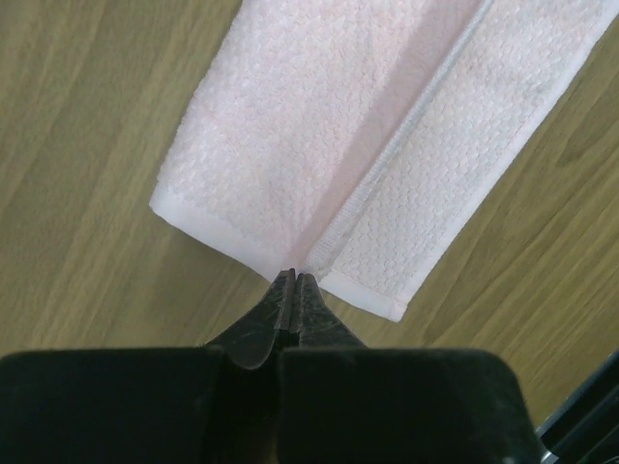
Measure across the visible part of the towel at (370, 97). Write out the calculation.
Real size ≈ 14.4 cm
Edge pixels: (234, 21), (502, 172)
Size in the image = √((502 − 234)² + (172 − 21)²) = 308 px
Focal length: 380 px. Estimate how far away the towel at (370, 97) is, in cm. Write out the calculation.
Depth = focal length × real size / size in the image = 380 × 14.4 / 308 = 17.8 cm
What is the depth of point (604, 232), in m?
0.201
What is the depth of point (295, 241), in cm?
19.0
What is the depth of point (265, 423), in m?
0.061
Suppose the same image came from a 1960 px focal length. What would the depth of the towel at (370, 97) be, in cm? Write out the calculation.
Depth = focal length × real size / size in the image = 1960 × 14.4 / 308 = 91.6 cm
